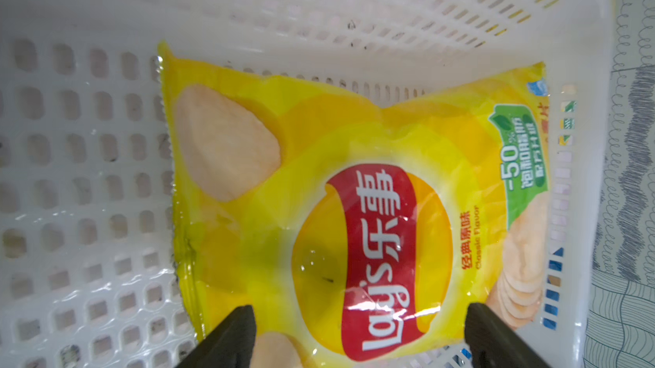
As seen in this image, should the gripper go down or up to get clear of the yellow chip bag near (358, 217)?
down
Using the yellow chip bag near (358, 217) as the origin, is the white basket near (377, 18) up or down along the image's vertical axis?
up
